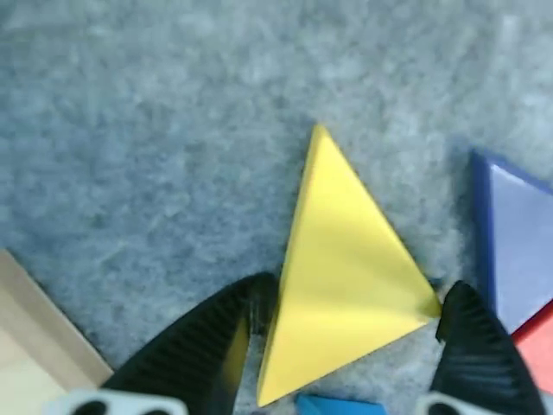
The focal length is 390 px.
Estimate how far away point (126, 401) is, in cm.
7.1
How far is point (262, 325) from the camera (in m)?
0.108
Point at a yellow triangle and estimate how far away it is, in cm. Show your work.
Pixel: (346, 277)
Opposite edges: (282, 264), (437, 297)
Size in pixels = √((437 - 282)² + (297 - 264)²) = 158 px
Real size ≈ 4.5 cm
Distance = focal length × real size / size in pixels = 390 × 4.5 / 158 = 11.1 cm
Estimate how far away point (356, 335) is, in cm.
11.5
